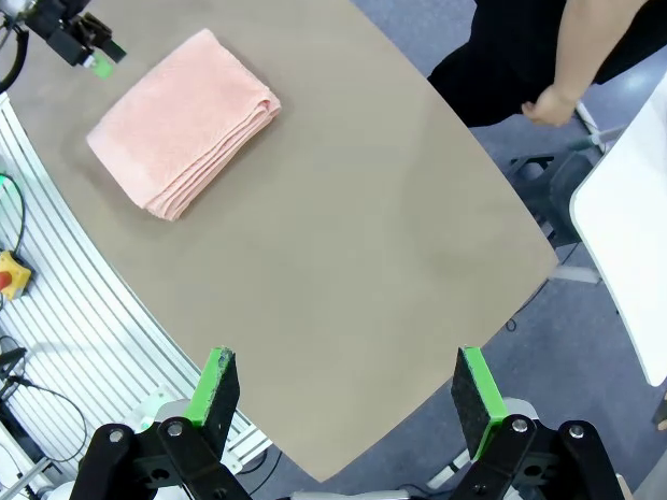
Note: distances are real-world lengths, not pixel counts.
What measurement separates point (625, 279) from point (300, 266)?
707 mm

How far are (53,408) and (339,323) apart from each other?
696 mm

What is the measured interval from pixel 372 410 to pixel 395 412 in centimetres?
4.1

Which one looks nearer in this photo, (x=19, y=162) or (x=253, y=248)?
(x=253, y=248)

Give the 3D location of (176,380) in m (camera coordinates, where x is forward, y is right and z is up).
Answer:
(0.711, -0.315, -0.261)

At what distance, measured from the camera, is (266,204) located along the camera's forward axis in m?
0.590

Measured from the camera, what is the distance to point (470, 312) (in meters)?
0.634

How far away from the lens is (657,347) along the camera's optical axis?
71.1cm

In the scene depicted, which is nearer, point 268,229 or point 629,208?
point 268,229

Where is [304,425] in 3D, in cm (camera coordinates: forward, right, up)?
(60.0, -4.7, -29.0)

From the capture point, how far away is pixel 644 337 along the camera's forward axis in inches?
27.77

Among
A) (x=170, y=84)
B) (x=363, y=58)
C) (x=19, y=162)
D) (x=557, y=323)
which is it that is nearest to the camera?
(x=170, y=84)

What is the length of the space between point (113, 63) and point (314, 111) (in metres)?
0.372

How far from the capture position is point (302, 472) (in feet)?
4.728

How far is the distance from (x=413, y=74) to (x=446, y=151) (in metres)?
0.146

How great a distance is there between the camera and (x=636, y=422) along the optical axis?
1681mm

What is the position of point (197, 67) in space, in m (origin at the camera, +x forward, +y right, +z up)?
(0.518, -0.204, 0.276)

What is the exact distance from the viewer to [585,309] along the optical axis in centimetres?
160.8

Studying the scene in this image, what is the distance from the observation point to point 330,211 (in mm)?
603

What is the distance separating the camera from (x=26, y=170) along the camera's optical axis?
26.06 inches

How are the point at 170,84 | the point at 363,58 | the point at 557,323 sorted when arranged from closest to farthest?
the point at 170,84 → the point at 363,58 → the point at 557,323

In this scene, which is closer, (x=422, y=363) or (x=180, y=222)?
(x=180, y=222)

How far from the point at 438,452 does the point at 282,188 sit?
1485 mm
